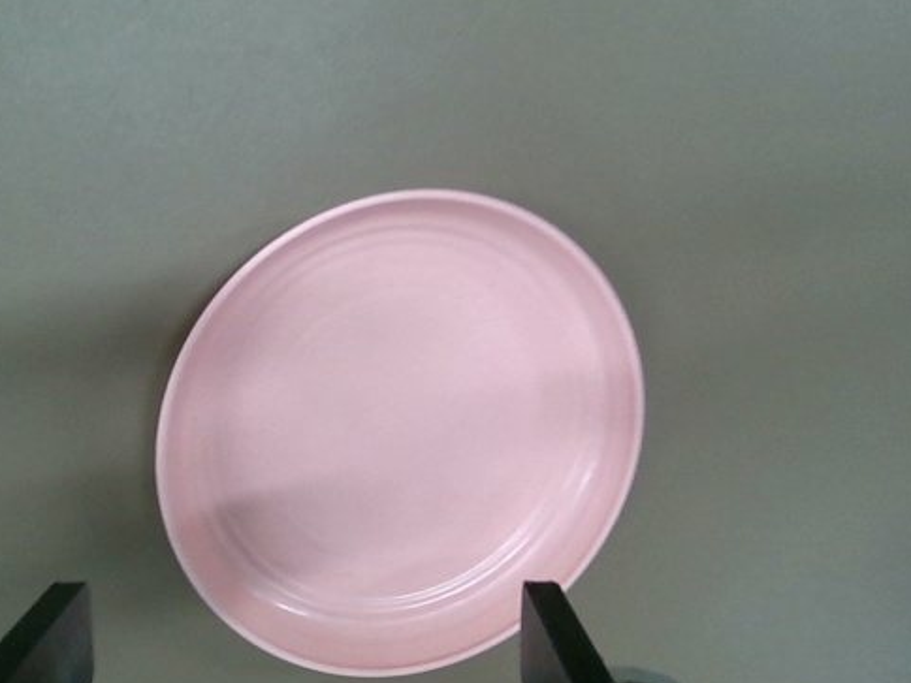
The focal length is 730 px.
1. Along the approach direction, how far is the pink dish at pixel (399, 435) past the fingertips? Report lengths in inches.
5.4 inches
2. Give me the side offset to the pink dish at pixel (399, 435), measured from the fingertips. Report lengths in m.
right 0.029 meters
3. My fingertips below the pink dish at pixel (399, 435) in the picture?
yes
